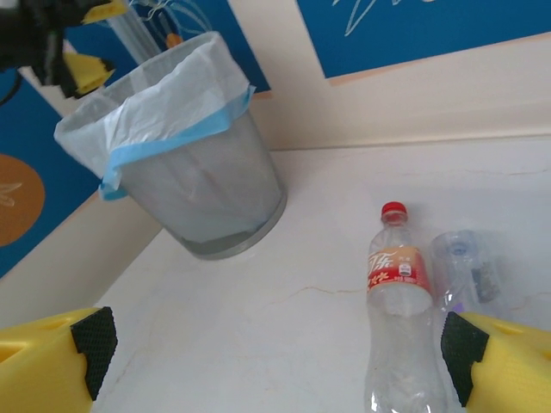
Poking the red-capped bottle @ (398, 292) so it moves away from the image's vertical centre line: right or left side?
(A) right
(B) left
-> B
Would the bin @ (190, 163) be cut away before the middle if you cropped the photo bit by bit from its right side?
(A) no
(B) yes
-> A
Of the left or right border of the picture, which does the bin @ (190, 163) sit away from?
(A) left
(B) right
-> B
